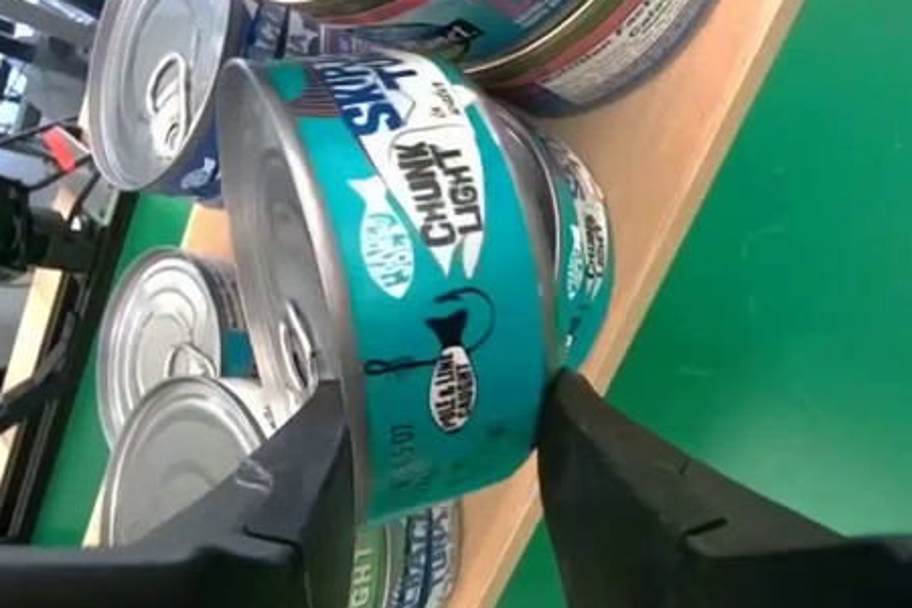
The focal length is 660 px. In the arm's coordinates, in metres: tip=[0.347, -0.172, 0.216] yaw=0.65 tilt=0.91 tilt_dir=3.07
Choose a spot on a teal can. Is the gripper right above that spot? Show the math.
Teal can: pixel (440, 345)
Where the gripper would land: (460, 415)
Offset right in the image ≈ 0.009 m, after correcting for the viewing angle (in raw pixels, the point is left of the landing spot)
Offset up in the image ≈ 0.010 m
Image right, in the arm's axes = (cos(yaw), sin(yaw)) = (cos(0.65), sin(0.65)) = (0.796, 0.605)
Image up, in the arm's axes = (-sin(yaw), cos(yaw)) = (-0.605, 0.796)
Move = offset right * image right + offset up * image up = 0.009 * (0.796, 0.605) + 0.010 * (-0.605, 0.796) = (0.001, 0.013) m
New position = tip + move = (0.347, -0.172) + (0.001, 0.013) = (0.348, -0.159) m
Length of the move = sqrt(0.001^2 + 0.013^2) = 0.013 m
Lined up (within 0.02 m)? 0.013 < 0.02, so yes
